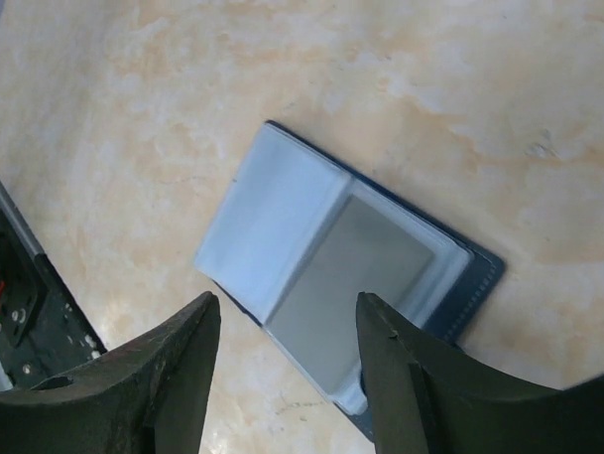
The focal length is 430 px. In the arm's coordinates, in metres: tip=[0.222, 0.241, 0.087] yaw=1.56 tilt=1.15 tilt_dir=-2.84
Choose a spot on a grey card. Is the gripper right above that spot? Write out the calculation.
Grey card: pixel (354, 278)
Where the gripper would land: (378, 307)
Error right in the image ≈ -0.007 m
Error up in the image ≈ 0.013 m
Image right, in the arm's axes = (cos(yaw), sin(yaw)) = (cos(1.56), sin(1.56)) = (0.011, 1.000)
Image up, in the arm's axes = (-sin(yaw), cos(yaw)) = (-1.000, 0.011)
Move = error right * image right + error up * image up = -0.007 * (0.011, 1.000) + 0.013 * (-1.000, 0.011) = (-0.013, -0.007) m
Target = tip + move = (0.222, 0.241) + (-0.013, -0.007) = (0.209, 0.234) m
Length of the move = sqrt((-0.013)^2 + (-0.007)^2) = 0.015 m
Lined up (within 0.02 m)? 0.015 < 0.02, so yes
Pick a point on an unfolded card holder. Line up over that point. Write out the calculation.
Unfolded card holder: pixel (277, 214)
Where the gripper would land: (378, 307)
Error right in the image ≈ -0.052 m
Error up in the image ≈ 0.050 m
Image right, in the arm's axes = (cos(yaw), sin(yaw)) = (cos(1.56), sin(1.56)) = (0.011, 1.000)
Image up, in the arm's axes = (-sin(yaw), cos(yaw)) = (-1.000, 0.011)
Move = error right * image right + error up * image up = -0.052 * (0.011, 1.000) + 0.050 * (-1.000, 0.011) = (-0.051, -0.051) m
Target = tip + move = (0.222, 0.241) + (-0.051, -0.051) = (0.171, 0.190) m
Length of the move = sqrt((-0.051)^2 + (-0.051)^2) = 0.072 m
Already lined up (within 0.02 m)? 0.072 >= 0.02, so no
